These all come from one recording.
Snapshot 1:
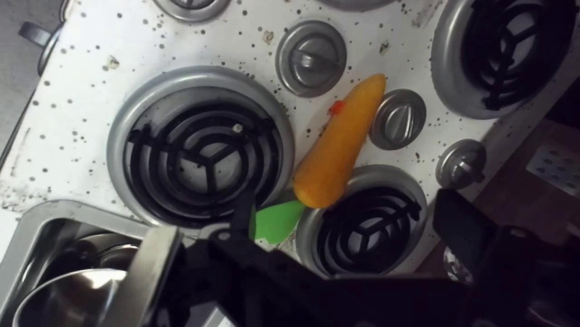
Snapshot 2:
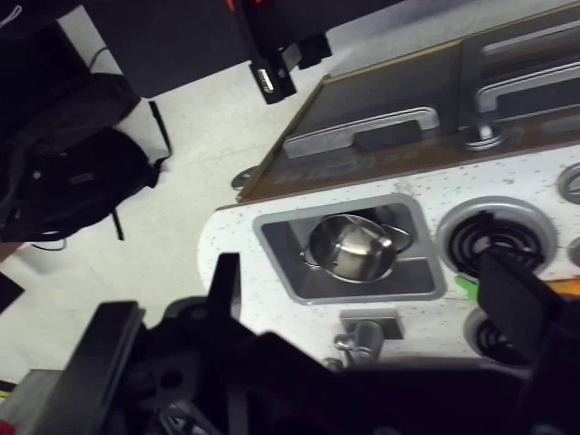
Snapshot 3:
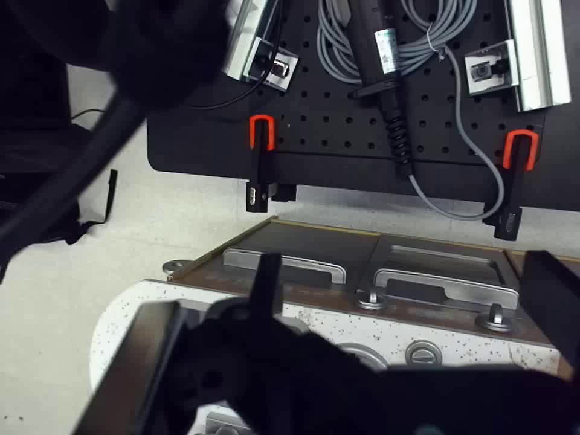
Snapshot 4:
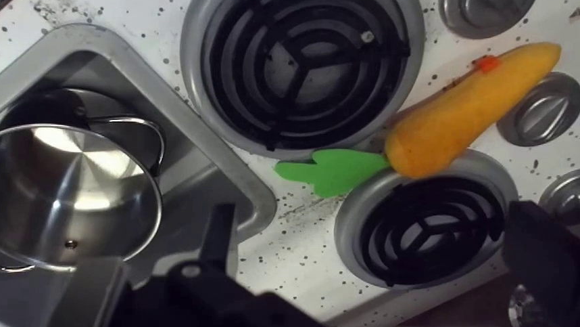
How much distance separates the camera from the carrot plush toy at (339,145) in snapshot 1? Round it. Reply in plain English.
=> The z-distance from the camera to the carrot plush toy at (339,145) in snapshot 1 is 25 centimetres.
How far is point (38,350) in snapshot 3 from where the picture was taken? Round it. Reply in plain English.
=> The distance between the lens and point (38,350) in snapshot 3 is 185 centimetres.
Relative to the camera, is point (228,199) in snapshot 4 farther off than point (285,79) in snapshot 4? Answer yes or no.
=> Yes.
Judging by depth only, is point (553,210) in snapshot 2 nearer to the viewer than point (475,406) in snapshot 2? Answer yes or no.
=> No.
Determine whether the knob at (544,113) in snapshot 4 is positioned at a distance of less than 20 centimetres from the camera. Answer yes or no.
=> No.
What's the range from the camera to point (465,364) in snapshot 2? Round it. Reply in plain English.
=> The z-distance from the camera to point (465,364) in snapshot 2 is 71 centimetres.
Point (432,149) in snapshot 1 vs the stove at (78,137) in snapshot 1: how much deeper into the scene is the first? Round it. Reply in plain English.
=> Along the viewing axis, point (432,149) in snapshot 1 lies beyond the stove at (78,137) in snapshot 1 by 9 centimetres.
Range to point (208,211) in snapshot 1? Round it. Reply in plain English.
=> The range from the camera to point (208,211) in snapshot 1 is 26 centimetres.
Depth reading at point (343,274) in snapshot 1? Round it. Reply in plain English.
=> By my estimate, point (343,274) in snapshot 1 is 33 centimetres from the camera.
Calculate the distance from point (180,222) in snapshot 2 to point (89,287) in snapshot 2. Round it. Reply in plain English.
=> Straight-line distance, point (180,222) in snapshot 2 to point (89,287) in snapshot 2: 85 centimetres.
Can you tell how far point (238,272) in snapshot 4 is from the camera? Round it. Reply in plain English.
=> Along the camera's viewing axis, point (238,272) in snapshot 4 is 38 centimetres out.
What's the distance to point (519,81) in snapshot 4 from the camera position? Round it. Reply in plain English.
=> The camera depth at point (519,81) in snapshot 4 is 28 centimetres.
